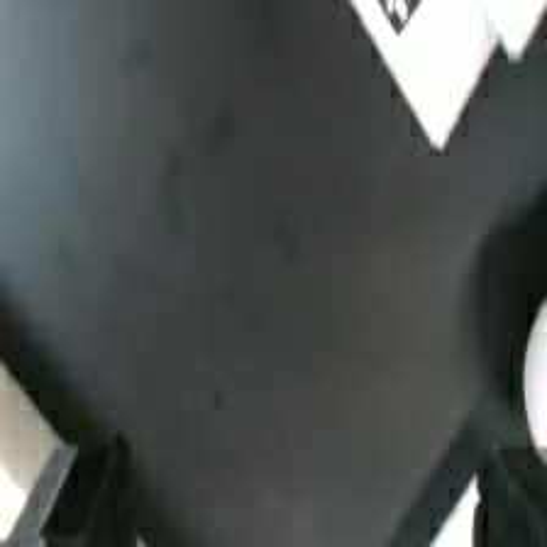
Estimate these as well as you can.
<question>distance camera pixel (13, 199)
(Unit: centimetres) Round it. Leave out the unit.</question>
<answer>19</answer>
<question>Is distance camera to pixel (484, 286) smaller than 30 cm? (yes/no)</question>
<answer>yes</answer>
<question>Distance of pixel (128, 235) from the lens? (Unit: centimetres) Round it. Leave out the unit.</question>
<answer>19</answer>
